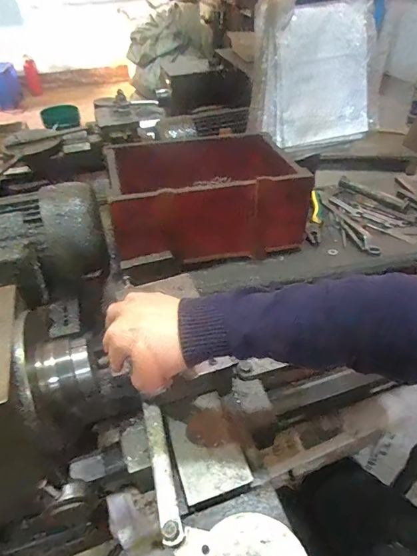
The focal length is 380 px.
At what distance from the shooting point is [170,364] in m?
0.326

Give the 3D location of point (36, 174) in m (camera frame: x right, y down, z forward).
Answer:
(-0.599, -0.360, 1.315)

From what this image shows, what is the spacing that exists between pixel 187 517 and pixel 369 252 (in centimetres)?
58.1

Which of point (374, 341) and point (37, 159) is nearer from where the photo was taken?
point (374, 341)

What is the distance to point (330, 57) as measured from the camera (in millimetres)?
843

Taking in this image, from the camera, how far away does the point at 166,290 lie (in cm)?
55.5

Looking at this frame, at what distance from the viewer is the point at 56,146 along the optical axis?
4.075 ft

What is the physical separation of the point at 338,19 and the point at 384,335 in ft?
2.711

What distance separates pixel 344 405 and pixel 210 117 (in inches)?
29.08

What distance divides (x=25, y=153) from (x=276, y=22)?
0.867 meters

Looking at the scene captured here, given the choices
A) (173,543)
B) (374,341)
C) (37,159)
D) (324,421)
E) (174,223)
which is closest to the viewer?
(374,341)

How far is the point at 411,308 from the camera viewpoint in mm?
286

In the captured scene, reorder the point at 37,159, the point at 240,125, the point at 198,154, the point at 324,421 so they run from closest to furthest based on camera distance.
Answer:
the point at 324,421
the point at 198,154
the point at 240,125
the point at 37,159

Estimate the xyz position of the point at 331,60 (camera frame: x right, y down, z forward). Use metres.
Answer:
(0.275, -0.486, 0.846)

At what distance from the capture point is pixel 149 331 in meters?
0.331

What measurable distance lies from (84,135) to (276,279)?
37.07 inches

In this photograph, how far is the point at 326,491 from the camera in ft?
1.946

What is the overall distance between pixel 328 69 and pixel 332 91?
4.6cm

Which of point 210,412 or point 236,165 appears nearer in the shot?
point 210,412

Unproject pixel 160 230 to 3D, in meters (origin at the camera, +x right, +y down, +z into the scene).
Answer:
(-0.086, -0.085, 0.671)

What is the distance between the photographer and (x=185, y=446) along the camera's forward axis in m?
0.419

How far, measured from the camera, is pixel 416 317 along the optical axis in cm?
28.0

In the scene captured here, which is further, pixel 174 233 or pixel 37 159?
pixel 37 159
